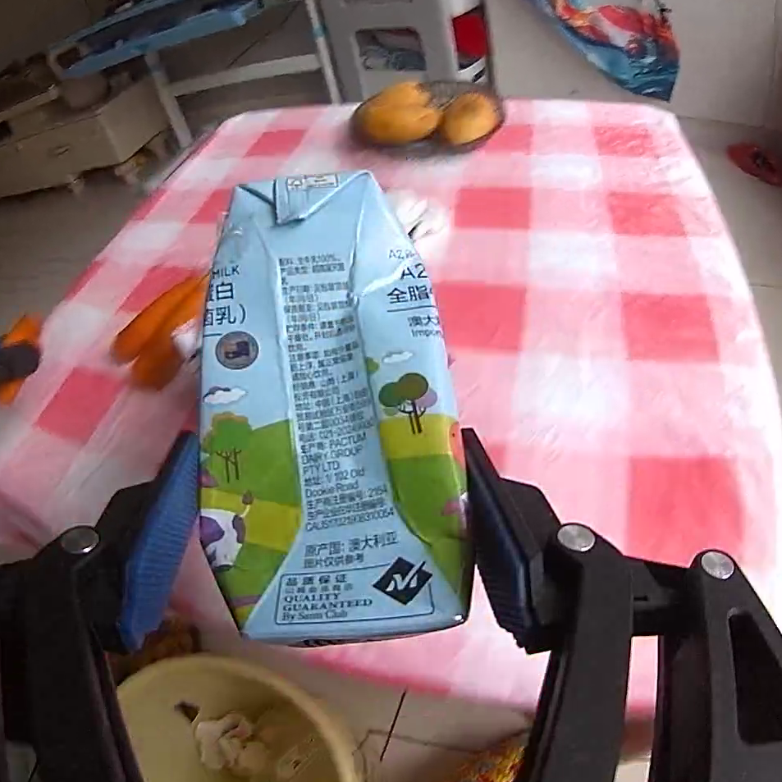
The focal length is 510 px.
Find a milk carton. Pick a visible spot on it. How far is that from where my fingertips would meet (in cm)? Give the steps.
Where the fingertips would meet: at (332, 456), depth ≈ 12.9 cm
Milk carton: at (328, 407), depth ≈ 11.3 cm
Forward = object depth - fingertip depth = 11.3 - 12.9 = -1.6 cm
Right of the fingertips ≈ -0.1 cm
Down from the fingertips ≈ -1.6 cm
Total distance = √(forward² + right² + down²) = √((-1.6)² + (-0.1)² + (-1.6)²) = 2.3 cm
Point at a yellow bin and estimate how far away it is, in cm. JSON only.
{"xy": [238, 743], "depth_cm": 39.0}
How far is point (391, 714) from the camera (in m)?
0.43
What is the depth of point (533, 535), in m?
0.08
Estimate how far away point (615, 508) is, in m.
0.17
